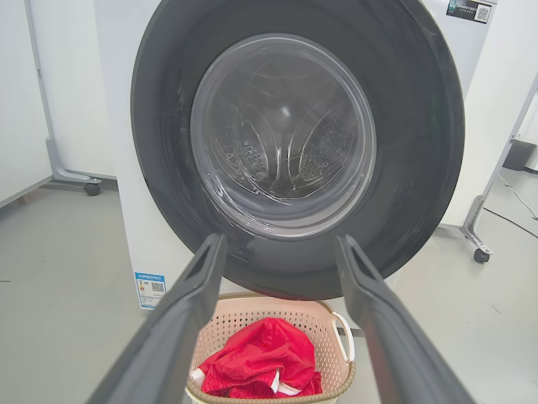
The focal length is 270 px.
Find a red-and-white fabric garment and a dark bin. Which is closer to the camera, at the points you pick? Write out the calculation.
Red-and-white fabric garment: pixel (261, 368), depth ≈ 40.9 cm
Dark bin: pixel (523, 149), depth ≈ 227.8 cm
Comparison: 40.9 < 227.8
Closer: red-and-white fabric garment
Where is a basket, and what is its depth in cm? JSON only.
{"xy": [241, 307], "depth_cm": 50.0}
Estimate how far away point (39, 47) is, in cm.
76.4
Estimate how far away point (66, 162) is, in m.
0.940
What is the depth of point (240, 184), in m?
0.472
